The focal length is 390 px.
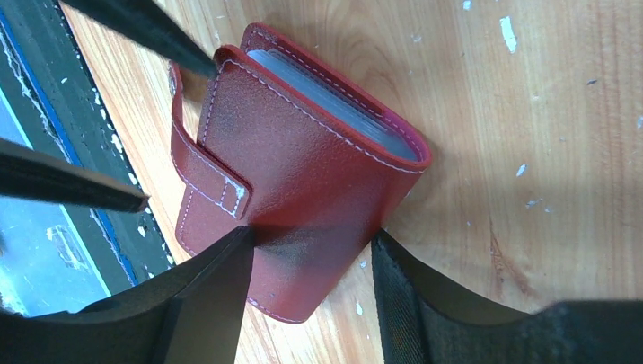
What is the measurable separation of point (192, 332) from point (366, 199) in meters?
0.064

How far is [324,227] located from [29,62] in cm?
23.6

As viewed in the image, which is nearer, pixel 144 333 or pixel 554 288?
pixel 144 333

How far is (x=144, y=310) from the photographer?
0.222 ft

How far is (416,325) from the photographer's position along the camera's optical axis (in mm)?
71

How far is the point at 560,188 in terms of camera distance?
107mm

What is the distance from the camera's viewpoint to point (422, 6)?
108 mm

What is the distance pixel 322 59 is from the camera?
0.433 feet

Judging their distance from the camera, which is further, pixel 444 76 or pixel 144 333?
pixel 444 76

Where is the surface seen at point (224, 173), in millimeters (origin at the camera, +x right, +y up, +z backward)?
(-35, 3, -138)

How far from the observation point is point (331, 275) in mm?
149

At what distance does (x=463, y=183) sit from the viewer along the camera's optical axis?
0.403 ft

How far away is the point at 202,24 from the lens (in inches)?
6.13

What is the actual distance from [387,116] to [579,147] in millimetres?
54

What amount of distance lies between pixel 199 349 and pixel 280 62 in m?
0.092

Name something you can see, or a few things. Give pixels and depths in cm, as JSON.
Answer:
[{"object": "dark red card holder", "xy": [307, 168], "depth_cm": 12.4}]

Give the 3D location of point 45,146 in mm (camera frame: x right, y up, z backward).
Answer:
(-201, 25, -280)
